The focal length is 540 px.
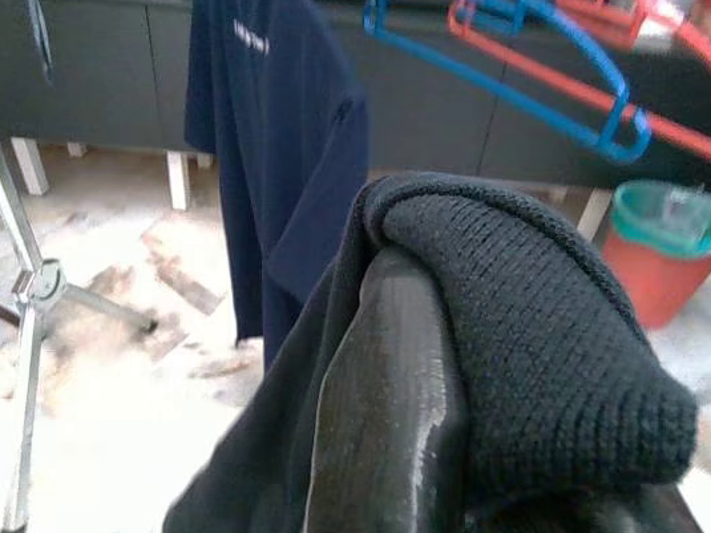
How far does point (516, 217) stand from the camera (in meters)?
0.067

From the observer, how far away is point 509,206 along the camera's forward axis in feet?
0.224

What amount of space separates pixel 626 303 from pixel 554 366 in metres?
0.014

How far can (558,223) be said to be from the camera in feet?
0.221

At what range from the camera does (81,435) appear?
2.891 feet

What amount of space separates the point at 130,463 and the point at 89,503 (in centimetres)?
7.8

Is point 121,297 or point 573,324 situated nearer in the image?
point 573,324

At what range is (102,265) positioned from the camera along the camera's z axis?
120.8cm

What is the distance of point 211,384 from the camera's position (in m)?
0.983

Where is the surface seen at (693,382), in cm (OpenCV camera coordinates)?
(68.7, 23.5, 108.7)

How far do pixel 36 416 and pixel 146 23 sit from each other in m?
0.758

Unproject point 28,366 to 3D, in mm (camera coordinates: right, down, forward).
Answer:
(-475, 144, 774)

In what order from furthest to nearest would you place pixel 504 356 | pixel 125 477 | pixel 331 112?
1. pixel 125 477
2. pixel 331 112
3. pixel 504 356

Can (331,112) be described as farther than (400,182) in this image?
Yes

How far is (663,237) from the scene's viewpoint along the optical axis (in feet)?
3.428

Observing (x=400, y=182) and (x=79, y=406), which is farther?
(x=79, y=406)

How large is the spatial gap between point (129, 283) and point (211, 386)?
34.7 cm

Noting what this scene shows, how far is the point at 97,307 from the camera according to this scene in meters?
0.933

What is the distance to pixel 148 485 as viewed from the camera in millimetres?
826

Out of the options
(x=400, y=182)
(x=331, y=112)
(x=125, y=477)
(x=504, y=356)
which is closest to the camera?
(x=504, y=356)

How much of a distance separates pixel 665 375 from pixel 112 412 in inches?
39.27

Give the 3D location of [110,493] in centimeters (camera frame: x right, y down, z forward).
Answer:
(-37.2, 34.5, 81.2)
